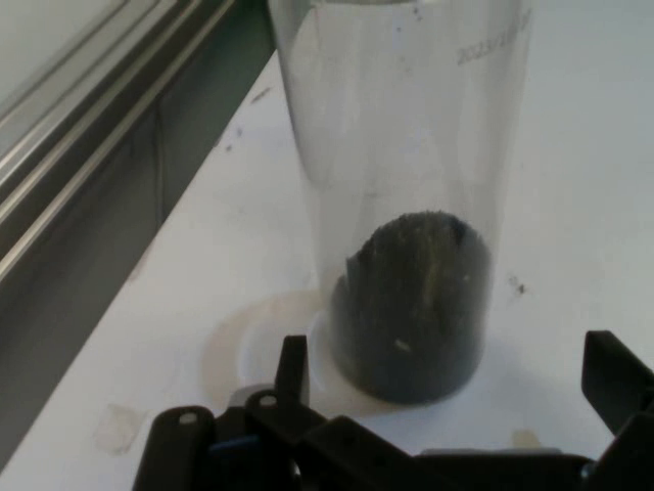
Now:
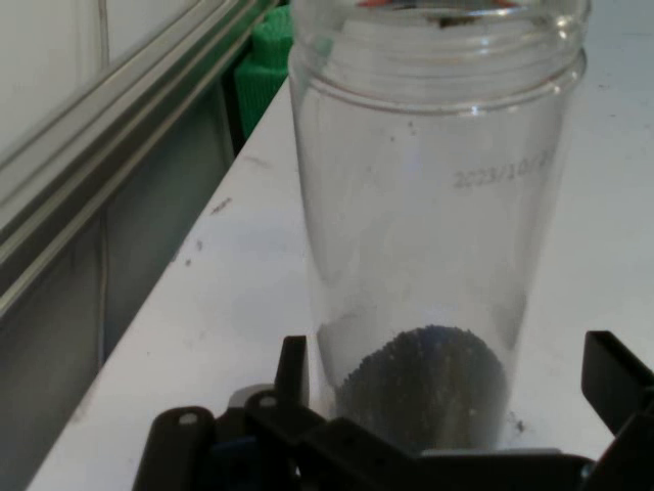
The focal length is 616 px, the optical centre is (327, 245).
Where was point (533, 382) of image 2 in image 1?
[538, 257]
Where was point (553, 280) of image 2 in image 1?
[572, 166]
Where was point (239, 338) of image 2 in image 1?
[272, 215]
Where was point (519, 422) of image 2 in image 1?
[519, 291]
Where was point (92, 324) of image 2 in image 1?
[152, 212]
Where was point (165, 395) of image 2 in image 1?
[207, 262]
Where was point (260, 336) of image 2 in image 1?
[291, 214]
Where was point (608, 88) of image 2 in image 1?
out of view
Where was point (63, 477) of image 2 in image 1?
[122, 324]
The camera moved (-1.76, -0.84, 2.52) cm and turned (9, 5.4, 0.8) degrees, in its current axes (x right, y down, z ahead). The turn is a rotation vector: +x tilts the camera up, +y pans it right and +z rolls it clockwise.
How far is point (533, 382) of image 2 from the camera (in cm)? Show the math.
In image 1: (538, 257)
Lens distortion: small
Corrected for the turn = (538, 257) rotated by (-9, -5.4, -0.8) degrees = (478, 351)
Disparity in x = 478 - 533 = -55 px
Pixels from centre = 478 - 327 = 151 px
Depth = (focal length * move right - pixels from centre * move ahead) / disparity = (616 * (-1.76) - 151 * 2.52) / (-55) = (-1084.16 - 380.52) / (-55) = -1464.68 / (-55) = 26.6 cm
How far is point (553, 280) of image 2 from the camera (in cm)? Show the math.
In image 1: (572, 166)
Lens distortion: small
Corrected for the turn = (572, 166) rotated by (-9, -5.4, -0.8) degrees = (505, 261)
Disparity in x = 505 - 553 = -48 px
Pixels from centre = 505 - 327 = 178 px
Depth = (focal length * move right - pixels from centre * move ahead) / disparity = (616 * (-1.76) - 178 * 2.52) / (-48) = (-1084.16 - 448.56) / (-48) = -1532.72 / (-48) = 31.9 cm
